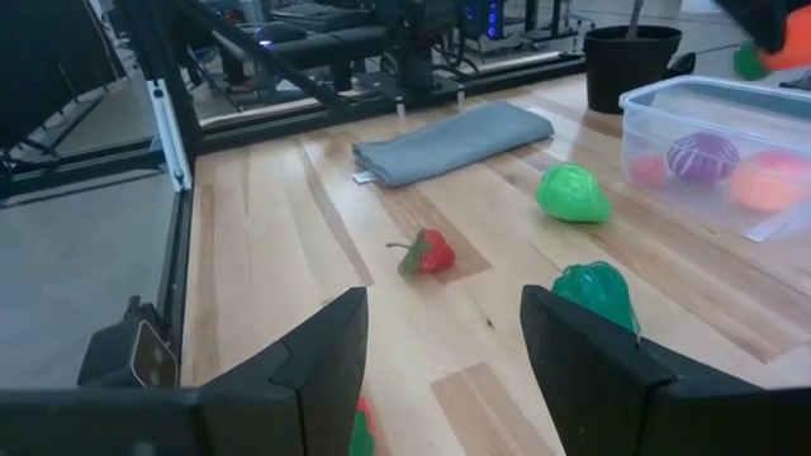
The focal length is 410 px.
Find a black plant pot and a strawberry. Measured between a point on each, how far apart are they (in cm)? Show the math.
Black plant pot: at (626, 62), depth ≈ 53.0 cm
Strawberry: at (428, 257), depth ≈ 31.2 cm
Offset in the image plane ≈ 35.9 cm
Depth offset = 53.0 - 31.2 = 21.8 cm
Straight-line distance = sqrt(offset in the image plane^2 + depth offset^2) = sqrt(35.9^2 + 21.8^2) = 42.0 cm
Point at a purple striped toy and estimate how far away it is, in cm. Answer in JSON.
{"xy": [702, 156], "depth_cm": 32.8}
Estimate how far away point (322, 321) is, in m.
0.084
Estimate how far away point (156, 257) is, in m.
0.385
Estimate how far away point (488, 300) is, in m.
0.296
